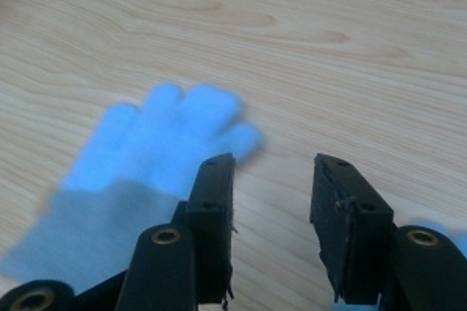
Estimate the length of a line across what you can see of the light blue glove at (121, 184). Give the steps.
True size ~ 13.4 cm
Endpoints: (16, 280), (225, 90)
Size in pixels = sqrt((225 - 16)**2 + (280 - 90)**2) = 282 px
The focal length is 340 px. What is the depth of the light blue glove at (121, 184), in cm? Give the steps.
Depth = focal length * true size / size in pixels = 340 * 13.4 / 282 = 16.2 cm
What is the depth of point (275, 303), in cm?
14.2
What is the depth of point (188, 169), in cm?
16.2
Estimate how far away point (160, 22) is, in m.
0.238
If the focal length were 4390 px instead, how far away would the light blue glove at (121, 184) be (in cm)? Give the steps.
Depth = focal length * true size / size in pixels = 4390 * 13.4 / 282 = 208.6 cm
